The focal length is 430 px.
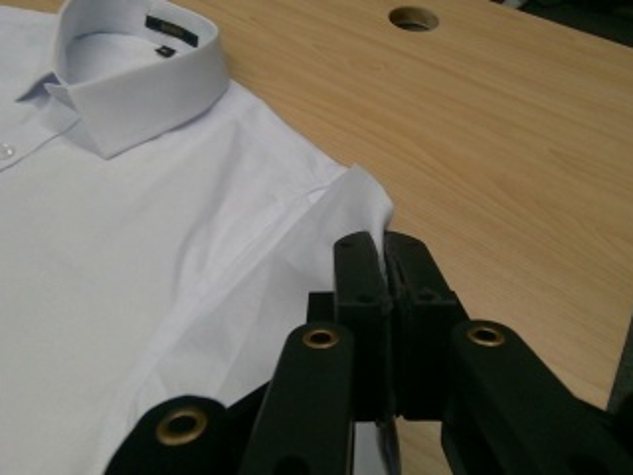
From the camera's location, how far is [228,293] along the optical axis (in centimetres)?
23.1

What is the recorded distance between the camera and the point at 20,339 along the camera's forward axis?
218mm

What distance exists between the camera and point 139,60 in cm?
36.1

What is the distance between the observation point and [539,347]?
21.9 cm

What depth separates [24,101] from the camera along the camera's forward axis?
0.324m

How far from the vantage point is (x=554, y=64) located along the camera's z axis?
1.232 ft

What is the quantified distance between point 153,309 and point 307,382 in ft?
0.613

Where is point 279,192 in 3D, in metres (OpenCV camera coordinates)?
(-0.023, -0.028, 0.273)

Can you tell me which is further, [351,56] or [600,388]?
[351,56]

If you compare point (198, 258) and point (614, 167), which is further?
point (614, 167)

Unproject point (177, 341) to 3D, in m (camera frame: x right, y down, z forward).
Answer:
(-0.069, 0.052, 0.217)

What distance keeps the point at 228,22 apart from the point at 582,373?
39.6cm

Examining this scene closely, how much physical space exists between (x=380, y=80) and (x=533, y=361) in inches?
12.95

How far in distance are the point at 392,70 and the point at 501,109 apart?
9.6cm

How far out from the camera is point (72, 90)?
0.925 feet

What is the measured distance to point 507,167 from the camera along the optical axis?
29.7 centimetres

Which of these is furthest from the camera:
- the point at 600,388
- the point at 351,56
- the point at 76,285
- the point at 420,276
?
the point at 351,56
